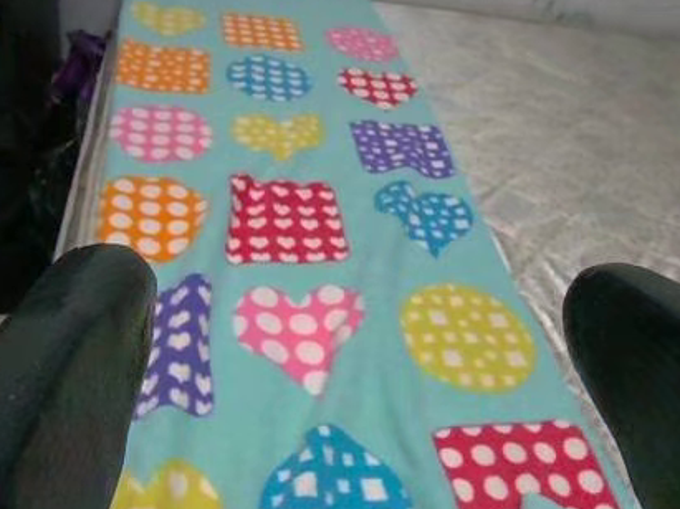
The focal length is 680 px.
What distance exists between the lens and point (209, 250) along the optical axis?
2.211ft

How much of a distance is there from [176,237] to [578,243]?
0.48 metres

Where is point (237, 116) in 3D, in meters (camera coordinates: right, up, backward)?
(-0.138, 0.186, -0.892)

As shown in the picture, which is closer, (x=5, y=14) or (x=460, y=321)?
(x=460, y=321)

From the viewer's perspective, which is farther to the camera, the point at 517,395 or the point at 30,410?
the point at 517,395

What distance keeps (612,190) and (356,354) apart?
53.4 centimetres

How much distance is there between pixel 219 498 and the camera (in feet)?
1.56

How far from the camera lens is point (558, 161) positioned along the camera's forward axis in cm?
99.0

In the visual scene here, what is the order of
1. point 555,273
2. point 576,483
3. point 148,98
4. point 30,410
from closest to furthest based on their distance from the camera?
point 30,410, point 576,483, point 555,273, point 148,98

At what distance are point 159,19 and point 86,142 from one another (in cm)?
32.7

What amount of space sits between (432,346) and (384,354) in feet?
0.18

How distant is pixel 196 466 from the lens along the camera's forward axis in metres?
0.49

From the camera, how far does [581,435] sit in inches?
23.32

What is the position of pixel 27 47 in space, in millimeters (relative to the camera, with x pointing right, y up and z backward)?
(-505, 335, -1055)

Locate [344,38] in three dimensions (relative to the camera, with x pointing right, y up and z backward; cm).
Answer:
(0.8, 38.1, -117.2)

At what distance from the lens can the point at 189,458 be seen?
1.616ft

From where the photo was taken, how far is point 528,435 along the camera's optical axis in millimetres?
582

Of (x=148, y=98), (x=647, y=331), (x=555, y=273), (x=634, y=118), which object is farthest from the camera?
(x=634, y=118)

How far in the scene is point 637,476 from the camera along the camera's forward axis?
8.9 centimetres

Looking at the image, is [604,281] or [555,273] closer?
[604,281]

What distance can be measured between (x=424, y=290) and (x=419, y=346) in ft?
0.27

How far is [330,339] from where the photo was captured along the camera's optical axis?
0.62m

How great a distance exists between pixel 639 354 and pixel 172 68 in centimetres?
96.1
